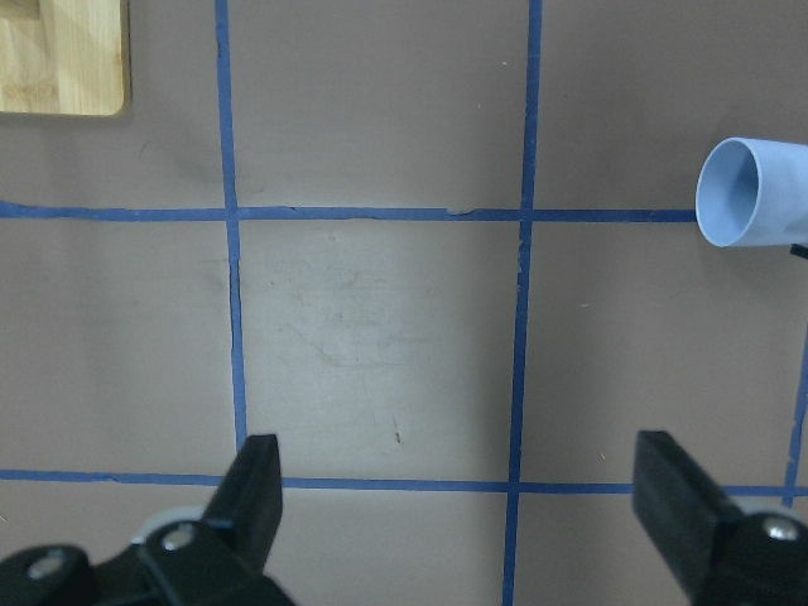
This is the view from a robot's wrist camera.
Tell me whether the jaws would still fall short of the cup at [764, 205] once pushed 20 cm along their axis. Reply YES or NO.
YES
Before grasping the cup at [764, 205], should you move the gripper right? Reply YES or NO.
YES
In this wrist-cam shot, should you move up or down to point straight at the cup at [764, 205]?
Up, in the image.
